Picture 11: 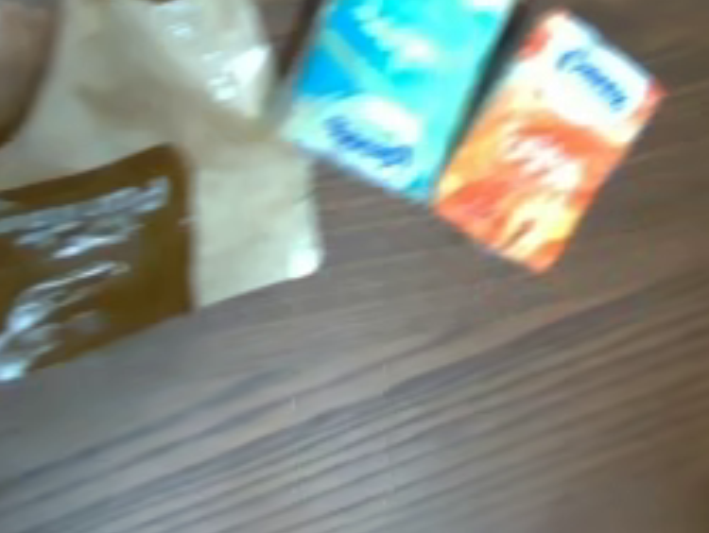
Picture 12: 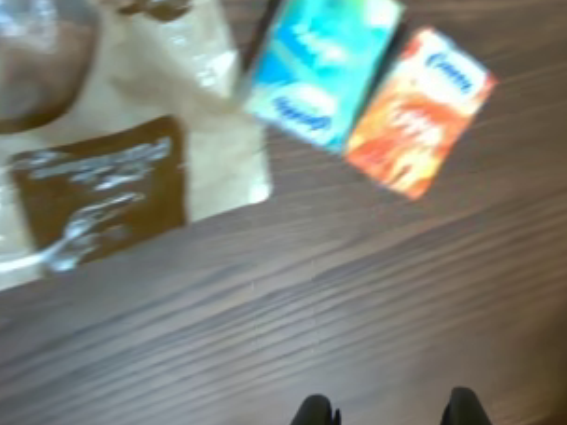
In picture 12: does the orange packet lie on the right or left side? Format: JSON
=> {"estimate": "right"}
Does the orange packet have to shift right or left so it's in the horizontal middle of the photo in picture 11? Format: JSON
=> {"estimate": "left"}
